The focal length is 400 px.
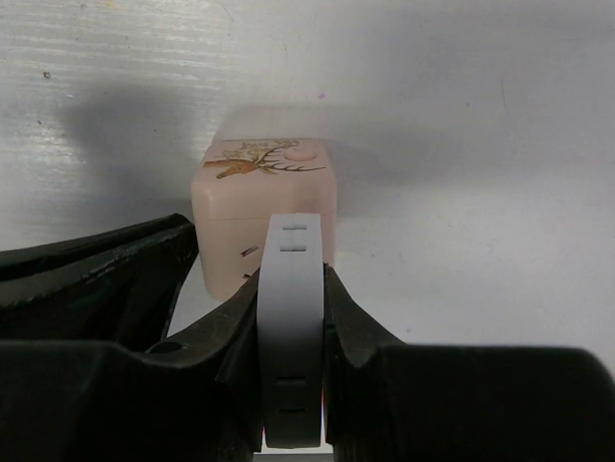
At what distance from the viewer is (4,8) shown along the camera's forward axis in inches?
6.30

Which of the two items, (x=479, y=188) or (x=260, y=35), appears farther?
(x=479, y=188)

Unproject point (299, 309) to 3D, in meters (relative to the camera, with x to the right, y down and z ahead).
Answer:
(-0.002, 0.020, 0.101)

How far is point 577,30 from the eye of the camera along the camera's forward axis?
17.9 centimetres

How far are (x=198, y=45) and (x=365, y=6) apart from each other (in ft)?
0.24

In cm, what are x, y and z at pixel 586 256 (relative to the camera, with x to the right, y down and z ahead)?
(17.5, 1.6, 24.4)

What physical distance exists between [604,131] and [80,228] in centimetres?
28.3

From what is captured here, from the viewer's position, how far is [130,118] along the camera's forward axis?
0.605 ft

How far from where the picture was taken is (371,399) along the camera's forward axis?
0.03 meters

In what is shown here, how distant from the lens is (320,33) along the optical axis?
172mm

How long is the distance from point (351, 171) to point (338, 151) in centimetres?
1.3

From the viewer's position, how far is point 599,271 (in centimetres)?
25.1

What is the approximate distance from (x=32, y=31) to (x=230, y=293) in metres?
0.14

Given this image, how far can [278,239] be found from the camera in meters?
0.12

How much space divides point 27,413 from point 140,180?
0.606ft

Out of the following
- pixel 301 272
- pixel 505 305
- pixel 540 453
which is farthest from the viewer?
pixel 505 305

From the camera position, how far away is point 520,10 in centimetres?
17.3

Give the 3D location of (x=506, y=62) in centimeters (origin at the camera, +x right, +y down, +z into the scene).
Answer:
(9.4, -8.0, 18.4)

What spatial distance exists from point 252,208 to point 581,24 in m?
0.17

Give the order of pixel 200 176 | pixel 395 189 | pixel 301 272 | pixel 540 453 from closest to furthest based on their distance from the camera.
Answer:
pixel 540 453 → pixel 301 272 → pixel 200 176 → pixel 395 189

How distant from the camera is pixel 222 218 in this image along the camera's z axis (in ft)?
0.49

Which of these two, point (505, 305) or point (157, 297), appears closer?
point (157, 297)

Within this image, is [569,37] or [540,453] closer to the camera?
[540,453]
